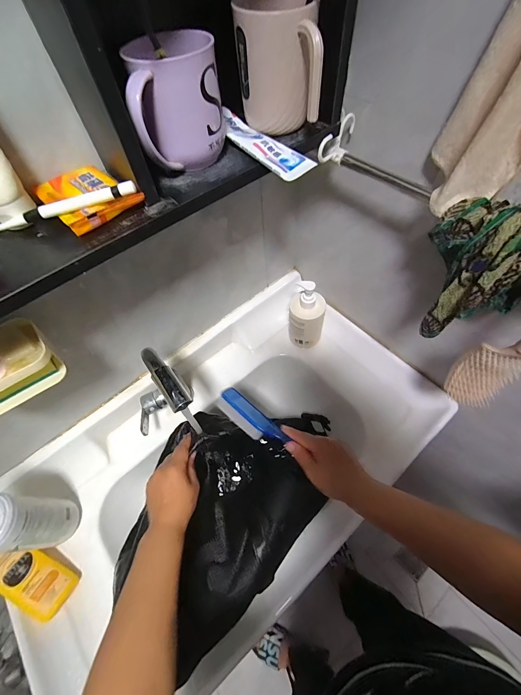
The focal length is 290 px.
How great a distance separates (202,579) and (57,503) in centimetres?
29.4

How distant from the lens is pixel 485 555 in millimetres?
307

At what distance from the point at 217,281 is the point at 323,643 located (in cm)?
118.7

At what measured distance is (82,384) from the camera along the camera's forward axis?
53.1 cm

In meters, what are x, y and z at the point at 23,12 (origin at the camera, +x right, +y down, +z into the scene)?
(-0.189, -0.268, 0.234)

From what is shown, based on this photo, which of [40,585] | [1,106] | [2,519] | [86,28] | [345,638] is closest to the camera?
[86,28]

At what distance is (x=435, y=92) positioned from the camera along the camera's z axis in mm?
336

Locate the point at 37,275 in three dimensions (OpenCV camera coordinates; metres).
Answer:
(-0.202, -0.065, 0.265)

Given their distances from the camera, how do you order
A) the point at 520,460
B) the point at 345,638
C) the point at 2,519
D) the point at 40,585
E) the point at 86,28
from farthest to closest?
1. the point at 345,638
2. the point at 520,460
3. the point at 40,585
4. the point at 2,519
5. the point at 86,28

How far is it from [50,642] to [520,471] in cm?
88.3

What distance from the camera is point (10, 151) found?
0.919 feet

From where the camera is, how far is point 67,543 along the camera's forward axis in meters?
0.545

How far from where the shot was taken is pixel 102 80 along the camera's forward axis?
216mm

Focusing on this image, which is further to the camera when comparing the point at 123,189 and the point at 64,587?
the point at 64,587

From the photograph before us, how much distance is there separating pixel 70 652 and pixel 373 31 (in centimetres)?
97.1

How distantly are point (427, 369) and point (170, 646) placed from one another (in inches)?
23.17

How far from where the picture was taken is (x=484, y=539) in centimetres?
31.4

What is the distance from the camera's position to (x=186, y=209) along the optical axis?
307mm

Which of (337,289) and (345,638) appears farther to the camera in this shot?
(345,638)

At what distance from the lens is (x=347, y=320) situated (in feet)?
2.272

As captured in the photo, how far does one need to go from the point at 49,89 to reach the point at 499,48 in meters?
0.406

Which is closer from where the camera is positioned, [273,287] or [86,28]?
[86,28]

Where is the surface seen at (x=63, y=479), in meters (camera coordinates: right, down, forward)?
(-0.395, 0.264, 0.587)
